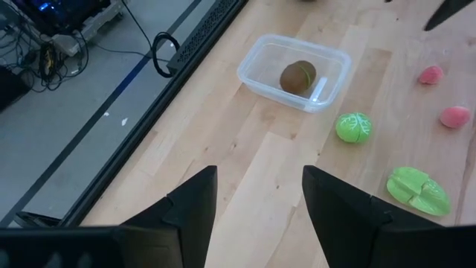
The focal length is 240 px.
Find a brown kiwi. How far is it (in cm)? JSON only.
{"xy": [298, 75], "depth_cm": 40.3}
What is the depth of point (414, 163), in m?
0.352
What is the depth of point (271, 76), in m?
0.471
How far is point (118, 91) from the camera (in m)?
1.692
